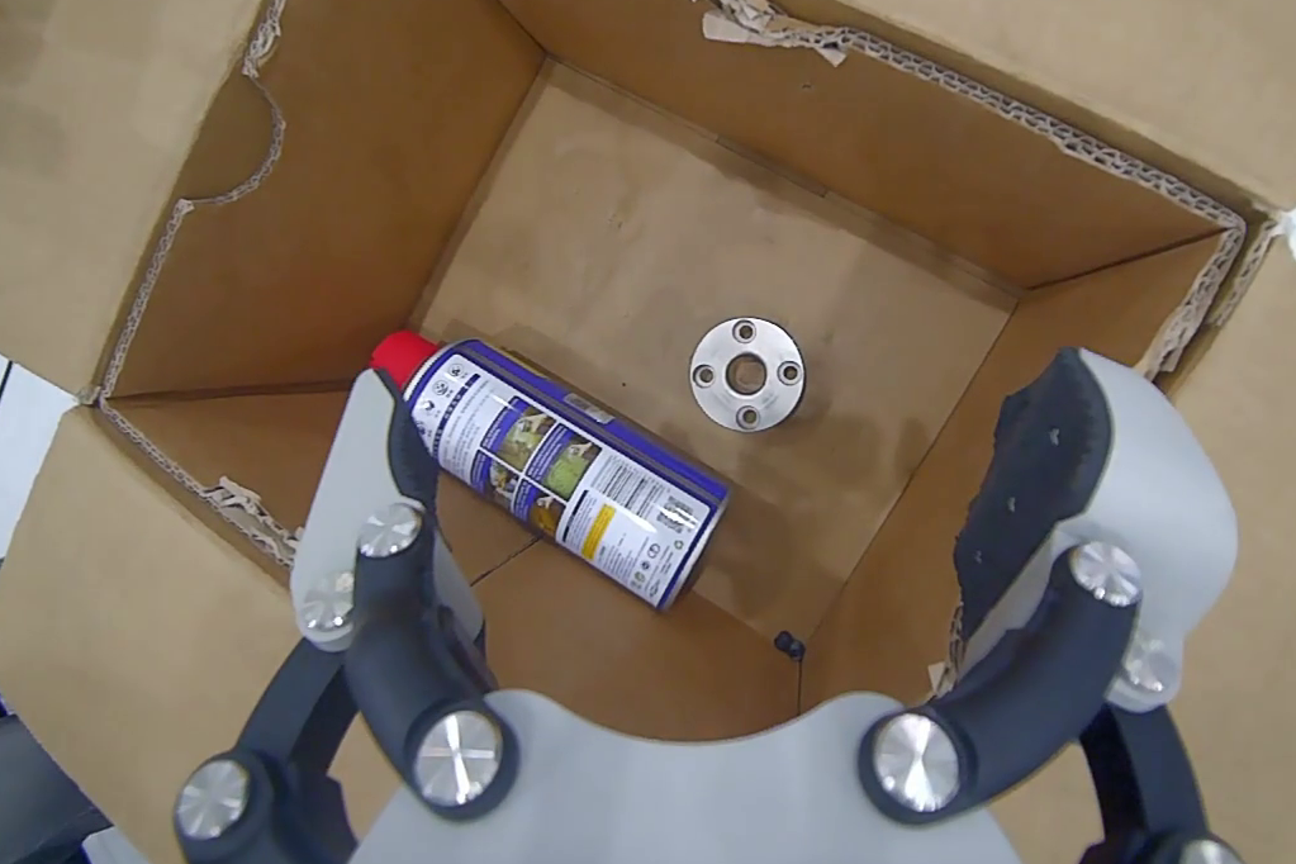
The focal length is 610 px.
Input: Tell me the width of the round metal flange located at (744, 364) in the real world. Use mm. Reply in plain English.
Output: The physical width of the round metal flange located at (744, 364) comes out to 58 mm.
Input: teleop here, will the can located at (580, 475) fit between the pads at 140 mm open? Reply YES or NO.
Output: YES.
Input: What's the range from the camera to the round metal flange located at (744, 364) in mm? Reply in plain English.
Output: The round metal flange located at (744, 364) lies at roughly 305 mm from the camera.
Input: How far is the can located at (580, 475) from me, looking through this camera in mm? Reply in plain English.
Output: The range from the camera to the can located at (580, 475) is 267 mm.
